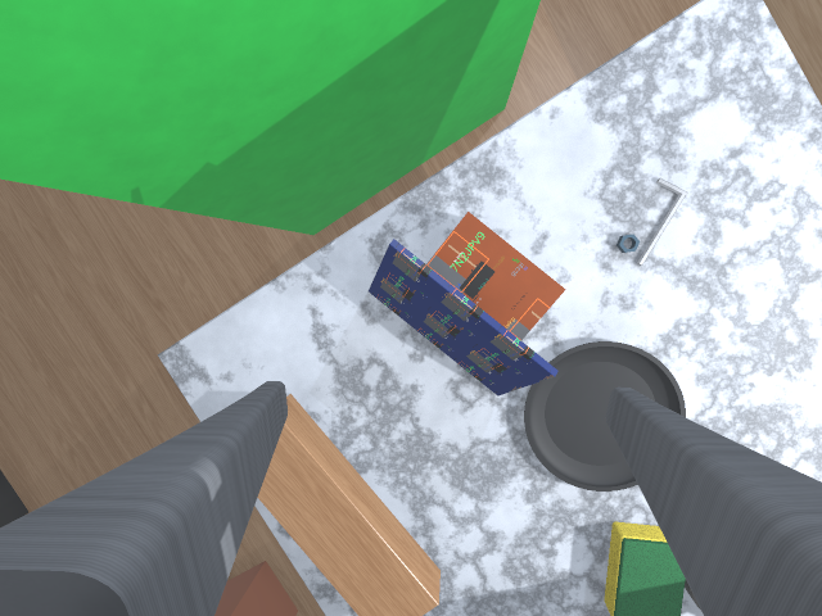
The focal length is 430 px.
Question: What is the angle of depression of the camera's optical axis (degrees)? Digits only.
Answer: 81

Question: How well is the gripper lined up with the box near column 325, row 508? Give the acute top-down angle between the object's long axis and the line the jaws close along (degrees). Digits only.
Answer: 49

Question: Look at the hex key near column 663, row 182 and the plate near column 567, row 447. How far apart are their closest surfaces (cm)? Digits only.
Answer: 7.5

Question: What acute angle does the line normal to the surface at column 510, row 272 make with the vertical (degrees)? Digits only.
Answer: 0

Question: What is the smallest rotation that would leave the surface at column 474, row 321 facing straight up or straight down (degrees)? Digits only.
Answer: 55

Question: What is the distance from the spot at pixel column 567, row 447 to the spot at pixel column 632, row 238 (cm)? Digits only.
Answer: 21.4

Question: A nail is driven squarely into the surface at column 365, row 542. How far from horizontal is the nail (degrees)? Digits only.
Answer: 90

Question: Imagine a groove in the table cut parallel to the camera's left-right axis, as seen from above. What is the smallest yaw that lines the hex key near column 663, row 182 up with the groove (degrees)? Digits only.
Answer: 62

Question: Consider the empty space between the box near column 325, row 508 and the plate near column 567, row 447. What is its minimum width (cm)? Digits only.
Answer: 16.1

